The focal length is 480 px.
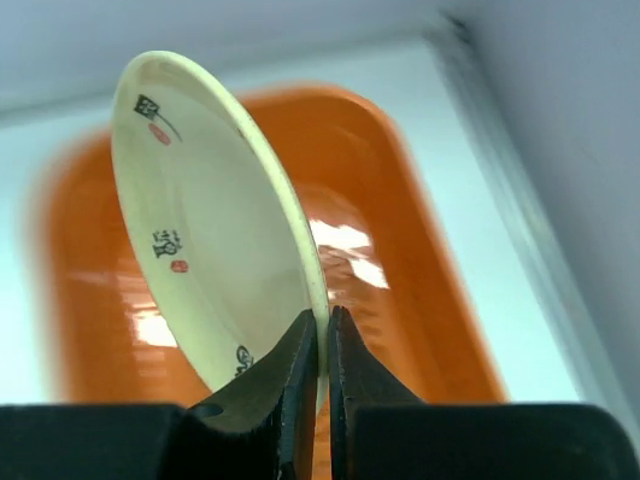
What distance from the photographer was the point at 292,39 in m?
0.583

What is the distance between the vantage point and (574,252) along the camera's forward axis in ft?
1.649

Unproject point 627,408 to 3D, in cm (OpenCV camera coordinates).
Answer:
(32.2, 17.6, 47.4)

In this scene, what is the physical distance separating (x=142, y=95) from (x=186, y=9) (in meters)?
0.365

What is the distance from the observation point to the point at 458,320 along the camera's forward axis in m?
0.327

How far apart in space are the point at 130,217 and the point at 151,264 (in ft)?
0.082

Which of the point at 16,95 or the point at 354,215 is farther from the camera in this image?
the point at 16,95

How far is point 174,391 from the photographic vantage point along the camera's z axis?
423 mm

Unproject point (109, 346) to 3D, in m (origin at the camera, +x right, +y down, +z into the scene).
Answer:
(-0.168, 0.085, 0.384)

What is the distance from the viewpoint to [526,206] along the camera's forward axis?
1.778 feet

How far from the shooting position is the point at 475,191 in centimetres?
53.8

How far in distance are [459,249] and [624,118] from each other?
0.639ft

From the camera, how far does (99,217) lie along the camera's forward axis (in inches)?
15.66

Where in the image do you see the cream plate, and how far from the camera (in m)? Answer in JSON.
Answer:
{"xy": [213, 229], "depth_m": 0.218}

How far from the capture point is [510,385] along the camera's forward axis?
460mm

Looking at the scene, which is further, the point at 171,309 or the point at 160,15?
the point at 160,15

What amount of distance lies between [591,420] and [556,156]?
0.526 m

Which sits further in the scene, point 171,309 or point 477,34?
point 477,34
